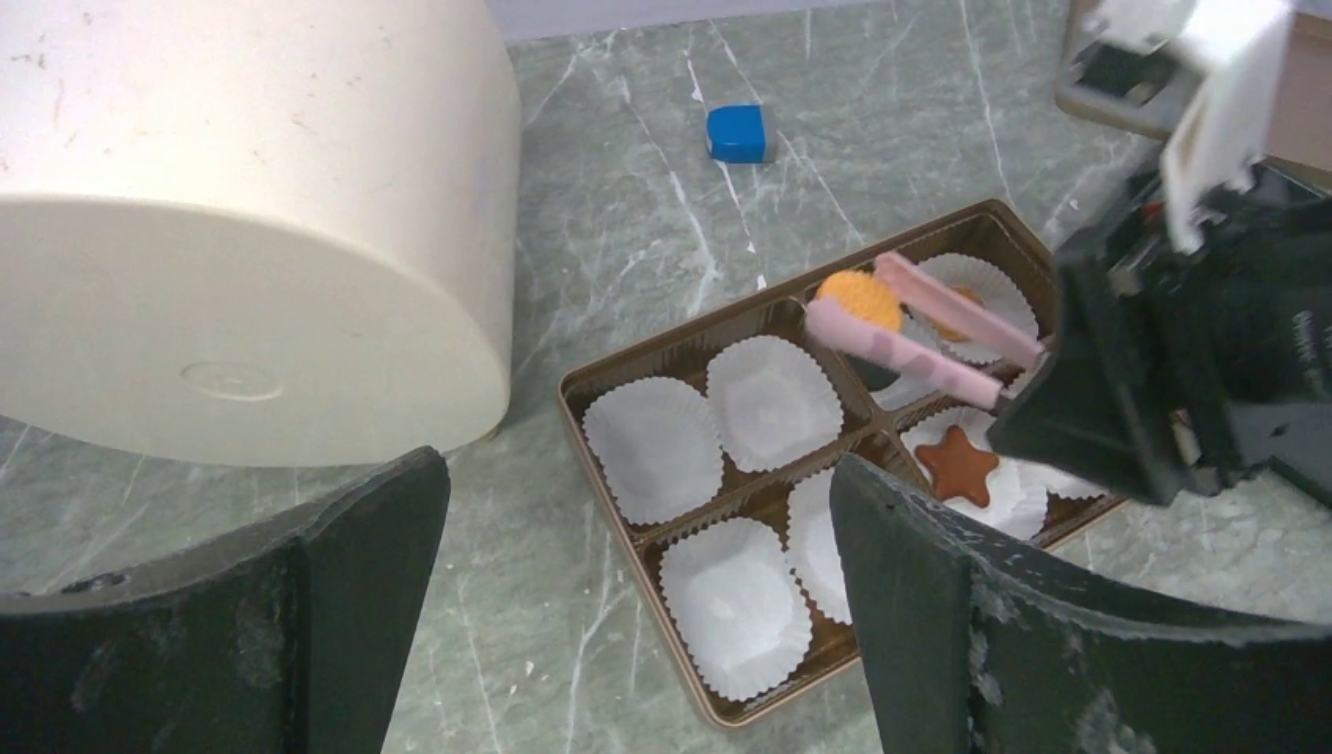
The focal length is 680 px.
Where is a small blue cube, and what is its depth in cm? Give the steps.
Location: (742, 137)
Endpoints: (741, 104), (741, 162)
Apparent span = 162 - 104 = 58 px
True span ~ 4.5 cm
Distance = focal length * true span / apparent span = 680 * 4.5 / 58 = 52.8 cm
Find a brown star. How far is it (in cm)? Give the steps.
Location: (958, 464)
Endpoints: (927, 445), (988, 493)
Apparent span = sqrt((988 - 927)**2 + (493 - 445)**2) = 78 px
True span ~ 4.5 cm
Distance = focal length * true span / apparent span = 680 * 4.5 / 78 = 39.2 cm
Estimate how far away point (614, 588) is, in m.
0.380
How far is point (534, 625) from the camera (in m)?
0.369
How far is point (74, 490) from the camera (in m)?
0.391
